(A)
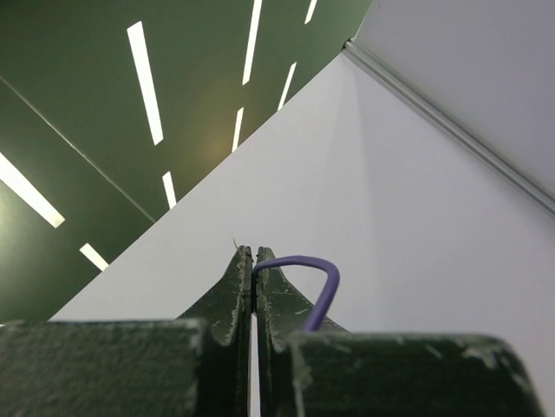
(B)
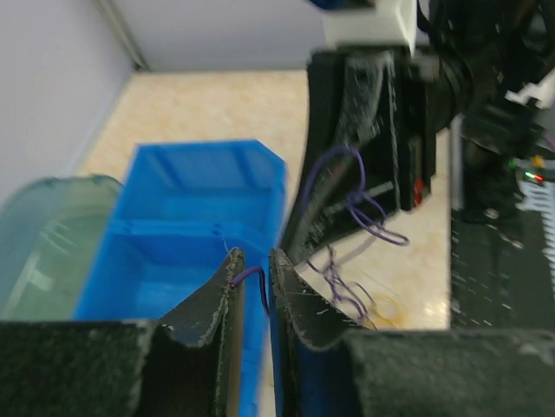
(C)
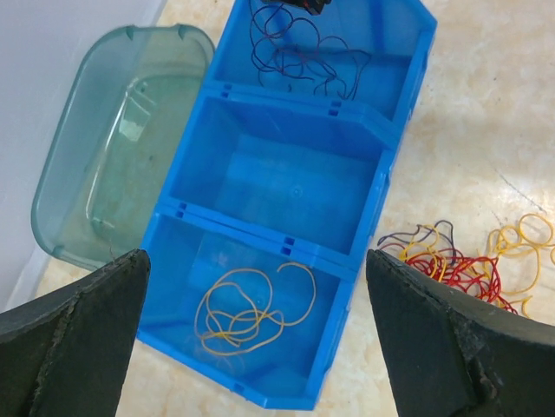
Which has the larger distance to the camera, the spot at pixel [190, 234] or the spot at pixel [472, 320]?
spot at pixel [190, 234]

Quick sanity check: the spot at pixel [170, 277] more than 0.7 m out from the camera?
no

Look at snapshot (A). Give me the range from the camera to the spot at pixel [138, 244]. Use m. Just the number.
0.728

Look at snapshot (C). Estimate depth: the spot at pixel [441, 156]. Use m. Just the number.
0.463

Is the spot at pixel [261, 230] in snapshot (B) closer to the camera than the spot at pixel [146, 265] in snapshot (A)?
yes

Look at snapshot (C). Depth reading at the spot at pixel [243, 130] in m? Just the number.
0.533

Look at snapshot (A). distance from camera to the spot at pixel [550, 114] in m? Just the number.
0.787

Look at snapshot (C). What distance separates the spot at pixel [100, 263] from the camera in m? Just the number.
0.486

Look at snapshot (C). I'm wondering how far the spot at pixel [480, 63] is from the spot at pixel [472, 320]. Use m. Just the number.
0.489

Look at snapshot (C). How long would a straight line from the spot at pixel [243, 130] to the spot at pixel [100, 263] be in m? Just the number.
0.267

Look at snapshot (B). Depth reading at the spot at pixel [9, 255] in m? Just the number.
0.627

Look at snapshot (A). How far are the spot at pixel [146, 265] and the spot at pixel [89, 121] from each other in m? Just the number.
0.640

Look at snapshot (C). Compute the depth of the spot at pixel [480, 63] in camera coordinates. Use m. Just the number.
0.473

